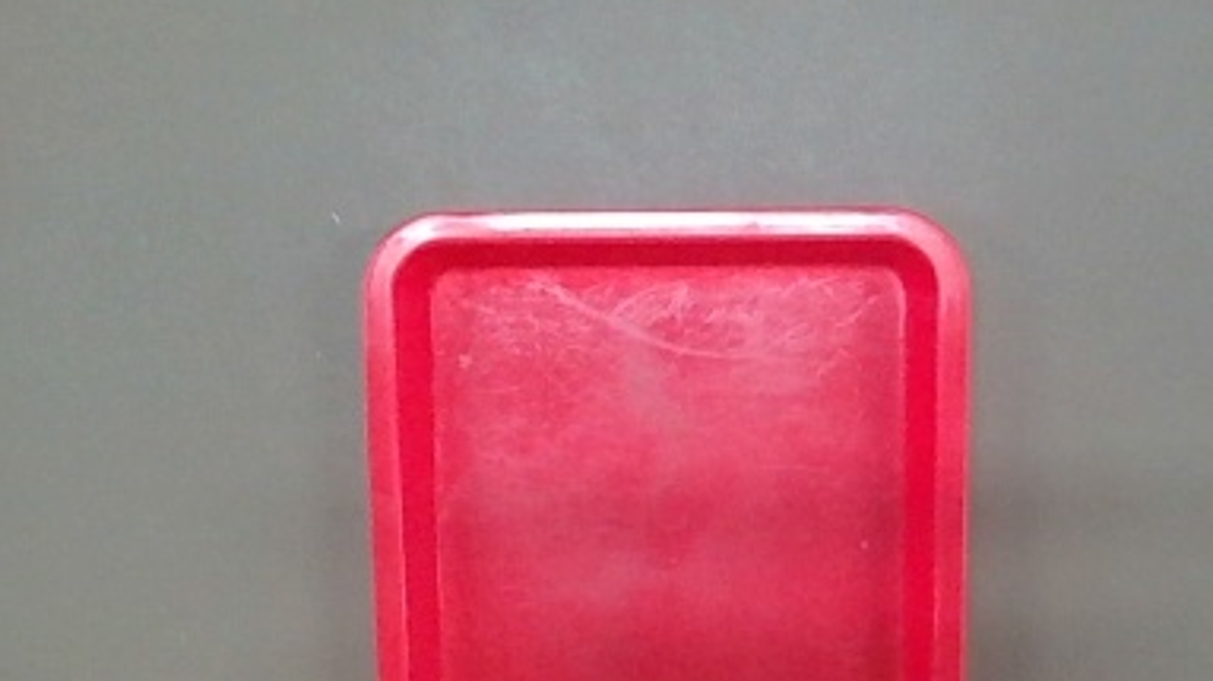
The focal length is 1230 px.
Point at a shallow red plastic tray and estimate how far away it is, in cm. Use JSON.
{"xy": [406, 590], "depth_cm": 55.4}
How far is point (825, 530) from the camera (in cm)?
57.6
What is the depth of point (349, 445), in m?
0.574
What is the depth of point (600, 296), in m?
0.564
